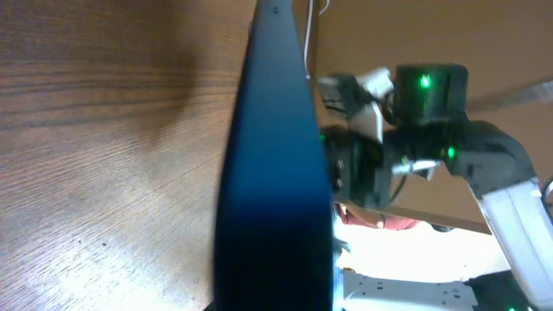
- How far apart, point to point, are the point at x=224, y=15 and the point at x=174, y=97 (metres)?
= 0.132
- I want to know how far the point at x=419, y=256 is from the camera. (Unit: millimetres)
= 2326
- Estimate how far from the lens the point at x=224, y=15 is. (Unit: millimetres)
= 327
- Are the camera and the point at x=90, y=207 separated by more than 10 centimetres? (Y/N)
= Y.
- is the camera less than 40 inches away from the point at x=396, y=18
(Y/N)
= Y.
